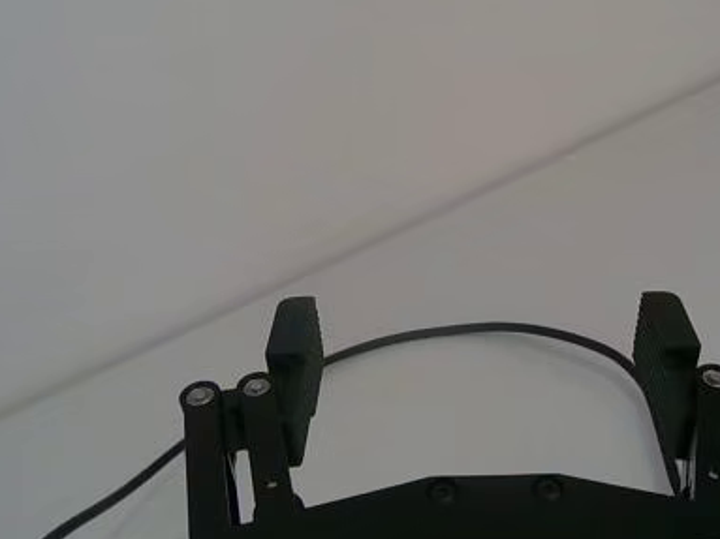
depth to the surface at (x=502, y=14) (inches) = 19.5
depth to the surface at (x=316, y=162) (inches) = 18.8
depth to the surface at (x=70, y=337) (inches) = 17.8
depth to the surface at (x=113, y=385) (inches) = 18.1
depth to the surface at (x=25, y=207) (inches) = 16.3
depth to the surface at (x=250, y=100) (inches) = 17.5
